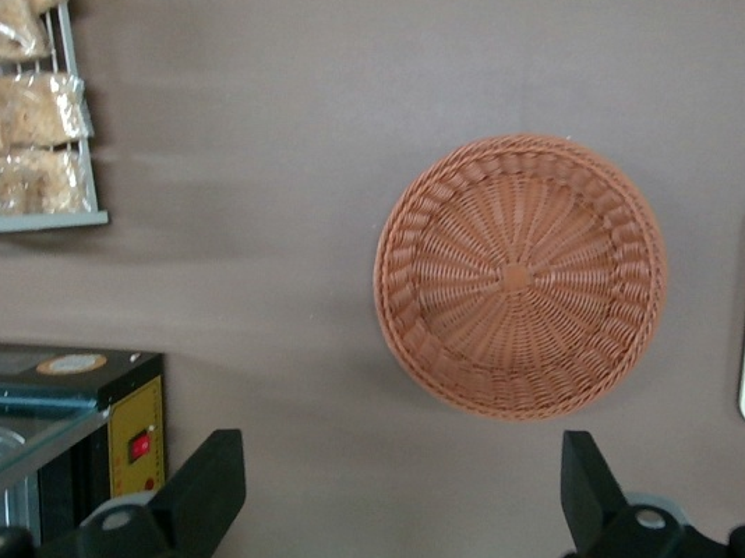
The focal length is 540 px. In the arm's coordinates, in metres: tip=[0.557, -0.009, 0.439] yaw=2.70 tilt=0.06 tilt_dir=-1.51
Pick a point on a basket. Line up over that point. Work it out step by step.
Basket: at (519, 275)
Going straight down, the gripper lands at: (445, 270)
Gap right in the image ≈ 0.079 m
Gap up in the image ≈ -0.007 m
Image right, in the arm's axes = (cos(yaw), sin(yaw)) = (cos(2.70), sin(2.70)) = (-0.904, 0.427)
Image up, in the arm's axes = (-sin(yaw), cos(yaw)) = (-0.427, -0.904)
Move = gap right × image right + gap up × image up = 0.079 × (-0.904, 0.427) + (-0.007) × (-0.427, -0.904) = (-0.068, 0.040) m
Goal = tip + move = (0.557, -0.009) + (-0.068, 0.040) = (0.489, 0.031) m
Distance to move = √((-0.068)² + 0.040²) = 0.079 m
Lined up to begin with (within 0.02 m)? 0.079 ≥ 0.02, so no
